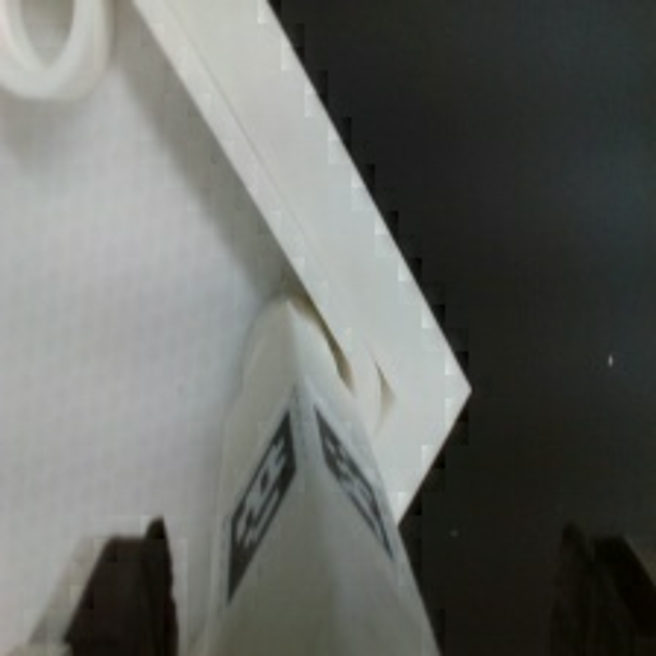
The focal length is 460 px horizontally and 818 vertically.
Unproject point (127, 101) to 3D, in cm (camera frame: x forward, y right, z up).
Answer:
(15.8, -7.0, 4.2)

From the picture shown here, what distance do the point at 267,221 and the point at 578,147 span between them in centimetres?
13.2

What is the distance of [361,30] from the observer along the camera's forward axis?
171 millimetres

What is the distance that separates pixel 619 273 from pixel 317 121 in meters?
0.145

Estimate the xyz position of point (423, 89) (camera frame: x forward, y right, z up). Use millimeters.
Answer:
(178, 35, 50)

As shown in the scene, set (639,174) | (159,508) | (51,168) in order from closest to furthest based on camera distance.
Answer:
(51,168) < (159,508) < (639,174)

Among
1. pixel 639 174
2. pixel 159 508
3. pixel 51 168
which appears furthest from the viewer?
pixel 639 174

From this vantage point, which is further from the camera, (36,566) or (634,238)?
(634,238)

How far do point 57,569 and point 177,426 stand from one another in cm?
5.4

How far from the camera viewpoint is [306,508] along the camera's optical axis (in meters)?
0.080

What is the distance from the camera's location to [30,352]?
0.163 m

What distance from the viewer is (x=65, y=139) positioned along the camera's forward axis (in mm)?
156

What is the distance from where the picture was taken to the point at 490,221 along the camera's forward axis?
0.190 meters

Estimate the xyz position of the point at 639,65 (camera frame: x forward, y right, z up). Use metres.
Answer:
(0.192, 0.128, 0.060)

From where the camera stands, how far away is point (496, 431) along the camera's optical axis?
0.203 meters

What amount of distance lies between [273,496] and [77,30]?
10.1 centimetres

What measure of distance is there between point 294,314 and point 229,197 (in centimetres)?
3.8

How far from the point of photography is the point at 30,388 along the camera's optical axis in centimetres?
16.5

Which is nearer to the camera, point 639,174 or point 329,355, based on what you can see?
point 329,355

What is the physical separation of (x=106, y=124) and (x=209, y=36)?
4.6 cm

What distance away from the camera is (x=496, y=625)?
0.711 ft

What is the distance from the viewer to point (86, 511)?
0.571ft

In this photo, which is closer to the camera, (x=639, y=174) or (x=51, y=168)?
(x=51, y=168)
